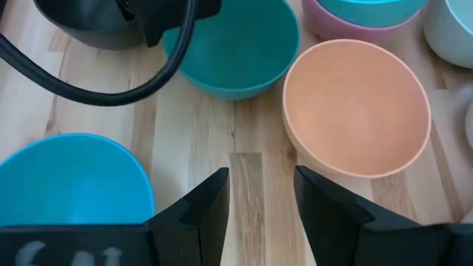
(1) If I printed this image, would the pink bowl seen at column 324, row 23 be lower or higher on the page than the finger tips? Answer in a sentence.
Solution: The pink bowl seen at column 324, row 23 is higher in the image.
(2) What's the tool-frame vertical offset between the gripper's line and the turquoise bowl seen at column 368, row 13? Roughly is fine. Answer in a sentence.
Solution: That's 9 centimeters up, gripper frame.
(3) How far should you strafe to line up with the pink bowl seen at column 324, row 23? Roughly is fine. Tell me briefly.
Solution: Close to 9 centimeters to the right.
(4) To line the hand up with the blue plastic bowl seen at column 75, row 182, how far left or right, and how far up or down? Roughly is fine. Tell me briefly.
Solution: Roughly 18 centimeters to the left and 8 centimeters down.
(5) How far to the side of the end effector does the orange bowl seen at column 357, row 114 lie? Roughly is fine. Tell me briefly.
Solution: About 14 centimeters to the right.
